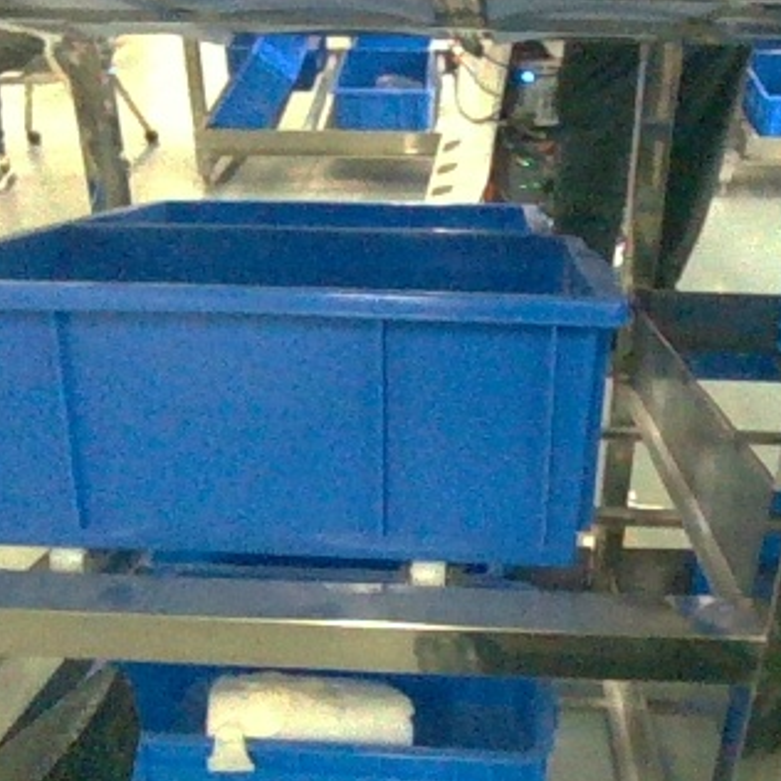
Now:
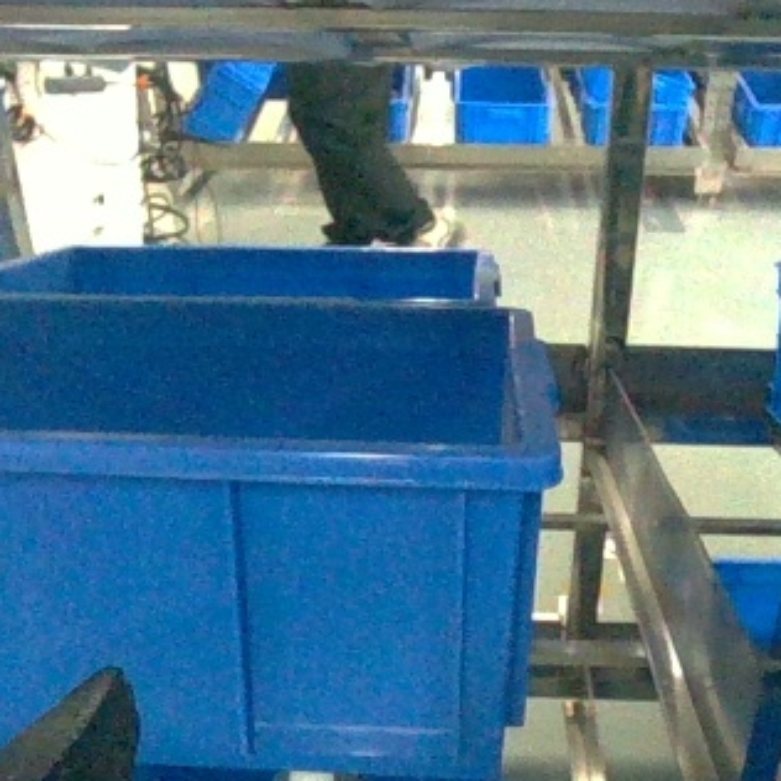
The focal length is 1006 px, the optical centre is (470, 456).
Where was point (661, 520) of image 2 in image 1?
[688, 413]
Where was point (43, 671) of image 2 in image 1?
[228, 474]
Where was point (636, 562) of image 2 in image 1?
[667, 459]
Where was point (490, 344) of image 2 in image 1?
[548, 264]
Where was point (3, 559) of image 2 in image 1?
[205, 383]
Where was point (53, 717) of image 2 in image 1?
on the gripper
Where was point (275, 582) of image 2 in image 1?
[410, 401]
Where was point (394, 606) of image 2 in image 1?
[498, 420]
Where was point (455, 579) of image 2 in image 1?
[546, 397]
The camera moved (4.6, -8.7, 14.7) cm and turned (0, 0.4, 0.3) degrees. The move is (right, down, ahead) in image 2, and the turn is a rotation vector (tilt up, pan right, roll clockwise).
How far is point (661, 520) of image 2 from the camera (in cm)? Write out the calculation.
Same point in image 1: (688, 413)
Lens distortion: small
Corrected for the turn = (688, 413) rotated by (0, -0.4, -0.3) degrees = (680, 412)
Parallax in y = 412 - 520 = -108 px
Pixels from centre = 412 - 456 = -44 px
Depth = (focal length × move down - pixels from centre × move ahead) / parallax = (1006 × (-8.7) - (-44) × 14.7) / (-108) = (-8752.2 - (-646.8)) / (-108) = -8105.4 / (-108) = 75.0 cm
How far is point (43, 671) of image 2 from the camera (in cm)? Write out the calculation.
Same point in image 1: (228, 474)
Lens distortion: small
Corrected for the turn = (228, 474) rotated by (0, -0.4, -0.3) degrees = (221, 475)
Parallax in y = 475 - 671 = -196 px
Pixels from centre = 475 - 456 = 19 px
Depth = (focal length × move down - pixels from centre × move ahead) / parallax = (1006 × (-8.7) - 19 × 14.7) / (-196) = (-8752.2 - 279.3) / (-196) = -9031.5 / (-196) = 46.1 cm
